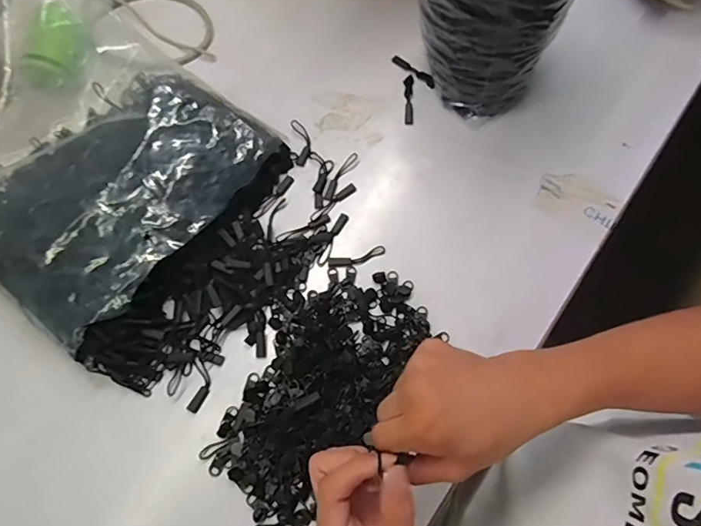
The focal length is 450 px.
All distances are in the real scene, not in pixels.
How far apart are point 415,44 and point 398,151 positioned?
0.143 meters

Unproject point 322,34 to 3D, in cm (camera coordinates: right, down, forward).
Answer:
(-3.3, -28.4, 57.0)

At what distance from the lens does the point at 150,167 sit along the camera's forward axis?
0.418 m

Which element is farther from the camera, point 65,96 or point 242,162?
point 65,96

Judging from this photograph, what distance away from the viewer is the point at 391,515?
0.865 feet

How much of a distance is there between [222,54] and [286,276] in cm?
29.9

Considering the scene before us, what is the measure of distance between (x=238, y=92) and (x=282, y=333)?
0.293 metres

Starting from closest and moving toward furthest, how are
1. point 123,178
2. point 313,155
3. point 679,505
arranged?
point 679,505 < point 123,178 < point 313,155

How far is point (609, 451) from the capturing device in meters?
0.299

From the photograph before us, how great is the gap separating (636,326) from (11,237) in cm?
52.1

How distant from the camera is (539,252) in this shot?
18.49 inches

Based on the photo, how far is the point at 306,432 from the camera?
0.399 meters

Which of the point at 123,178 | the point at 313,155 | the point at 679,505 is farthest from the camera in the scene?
the point at 313,155

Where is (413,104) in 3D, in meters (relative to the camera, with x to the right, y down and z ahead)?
(0.074, -0.183, 0.522)

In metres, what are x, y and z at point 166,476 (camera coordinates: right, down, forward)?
(-0.171, 0.200, 0.436)

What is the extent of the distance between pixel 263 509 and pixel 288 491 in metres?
0.028

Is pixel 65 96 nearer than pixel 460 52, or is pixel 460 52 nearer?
pixel 460 52

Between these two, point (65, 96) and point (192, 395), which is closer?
point (192, 395)

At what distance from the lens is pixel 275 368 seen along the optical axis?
430 millimetres

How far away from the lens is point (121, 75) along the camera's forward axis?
526mm

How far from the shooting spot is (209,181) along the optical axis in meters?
0.429

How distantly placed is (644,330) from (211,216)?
0.370 m

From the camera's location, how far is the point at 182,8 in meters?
0.580
